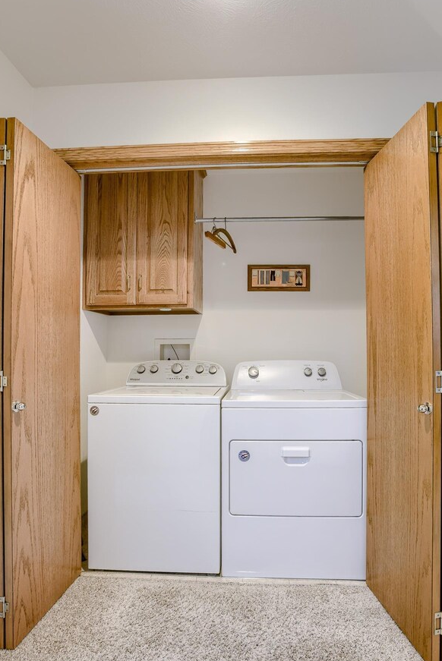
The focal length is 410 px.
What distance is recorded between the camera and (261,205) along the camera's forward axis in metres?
2.94

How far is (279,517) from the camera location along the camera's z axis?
207 cm

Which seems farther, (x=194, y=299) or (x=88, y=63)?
(x=194, y=299)

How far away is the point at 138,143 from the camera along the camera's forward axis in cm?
202

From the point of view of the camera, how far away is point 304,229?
9.59 feet

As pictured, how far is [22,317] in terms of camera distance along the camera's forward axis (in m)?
1.64

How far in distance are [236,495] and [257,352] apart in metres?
1.10

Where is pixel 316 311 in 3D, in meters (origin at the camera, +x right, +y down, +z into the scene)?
(0.67, -0.13, 2.92)

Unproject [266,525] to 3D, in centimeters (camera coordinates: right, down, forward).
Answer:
(23, 99, 207)

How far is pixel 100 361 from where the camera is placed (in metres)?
2.89

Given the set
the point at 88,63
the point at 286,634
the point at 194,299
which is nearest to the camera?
the point at 286,634

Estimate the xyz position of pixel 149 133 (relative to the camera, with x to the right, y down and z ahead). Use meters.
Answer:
(-0.34, -0.95, 2.02)

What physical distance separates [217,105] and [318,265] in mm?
1301

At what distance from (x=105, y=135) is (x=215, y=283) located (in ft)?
4.04

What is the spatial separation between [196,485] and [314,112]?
6.30 feet

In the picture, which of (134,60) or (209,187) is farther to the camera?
(209,187)

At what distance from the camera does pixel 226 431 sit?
210 cm

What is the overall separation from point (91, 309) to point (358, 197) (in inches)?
78.1

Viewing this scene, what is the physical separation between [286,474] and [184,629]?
0.80m

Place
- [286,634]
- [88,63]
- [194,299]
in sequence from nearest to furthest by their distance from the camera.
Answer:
1. [286,634]
2. [88,63]
3. [194,299]

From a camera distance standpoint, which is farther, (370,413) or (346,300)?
(346,300)

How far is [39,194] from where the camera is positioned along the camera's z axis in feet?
5.82

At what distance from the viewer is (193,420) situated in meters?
2.12
